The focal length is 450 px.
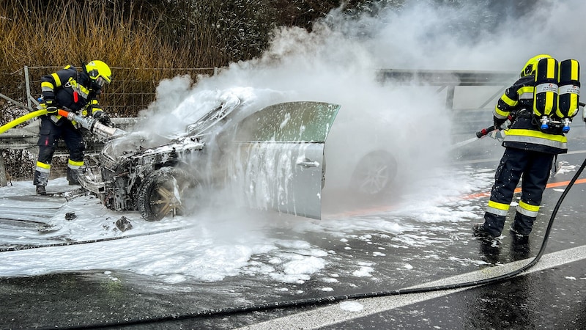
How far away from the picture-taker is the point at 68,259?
3.89 m

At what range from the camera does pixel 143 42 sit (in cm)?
991

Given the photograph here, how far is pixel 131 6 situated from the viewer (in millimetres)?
11914

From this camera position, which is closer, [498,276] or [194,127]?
[498,276]

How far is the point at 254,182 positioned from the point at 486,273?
7.85 feet

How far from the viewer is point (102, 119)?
6148 millimetres

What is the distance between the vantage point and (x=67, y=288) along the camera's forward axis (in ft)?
10.9

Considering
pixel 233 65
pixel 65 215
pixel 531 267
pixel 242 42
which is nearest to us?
pixel 531 267

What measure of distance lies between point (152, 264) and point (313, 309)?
1.50m

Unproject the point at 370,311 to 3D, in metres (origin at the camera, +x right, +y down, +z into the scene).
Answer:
(0.53, 1.01, 3.08)

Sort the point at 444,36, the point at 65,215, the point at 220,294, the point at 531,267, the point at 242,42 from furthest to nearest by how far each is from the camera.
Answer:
the point at 242,42 > the point at 444,36 > the point at 65,215 > the point at 531,267 > the point at 220,294

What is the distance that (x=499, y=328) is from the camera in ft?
9.53

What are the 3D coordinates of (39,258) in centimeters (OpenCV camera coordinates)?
(-221, 81, 390)

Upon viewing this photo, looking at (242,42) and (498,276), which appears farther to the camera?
(242,42)

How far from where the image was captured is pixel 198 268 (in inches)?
146

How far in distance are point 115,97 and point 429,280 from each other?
23.1 feet

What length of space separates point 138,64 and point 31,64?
6.25 feet

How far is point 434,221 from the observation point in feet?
16.9

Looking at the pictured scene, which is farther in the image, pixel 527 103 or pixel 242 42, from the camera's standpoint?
pixel 242 42

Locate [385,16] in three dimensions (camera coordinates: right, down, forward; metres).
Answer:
(2.16, -3.46, 10.43)

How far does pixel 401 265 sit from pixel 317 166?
123 cm

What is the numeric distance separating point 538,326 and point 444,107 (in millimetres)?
6881

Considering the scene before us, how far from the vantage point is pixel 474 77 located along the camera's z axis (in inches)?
375
